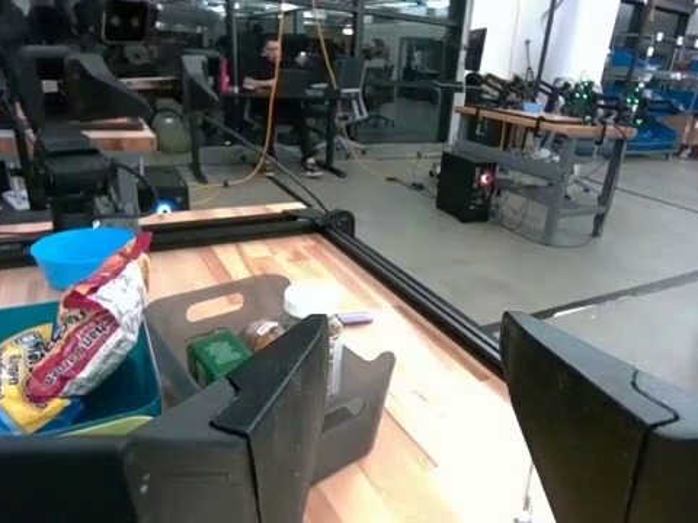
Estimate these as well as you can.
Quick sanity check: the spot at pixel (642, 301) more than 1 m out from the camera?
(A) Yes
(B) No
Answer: (A) Yes
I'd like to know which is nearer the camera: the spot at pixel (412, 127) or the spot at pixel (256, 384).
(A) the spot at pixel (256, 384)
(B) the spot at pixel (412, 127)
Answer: (A) the spot at pixel (256, 384)
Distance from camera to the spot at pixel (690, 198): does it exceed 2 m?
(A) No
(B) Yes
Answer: (B) Yes
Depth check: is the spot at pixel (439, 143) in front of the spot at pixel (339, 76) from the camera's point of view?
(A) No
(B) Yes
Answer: (A) No
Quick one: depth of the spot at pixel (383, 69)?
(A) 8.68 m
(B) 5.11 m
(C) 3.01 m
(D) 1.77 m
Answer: (B) 5.11 m
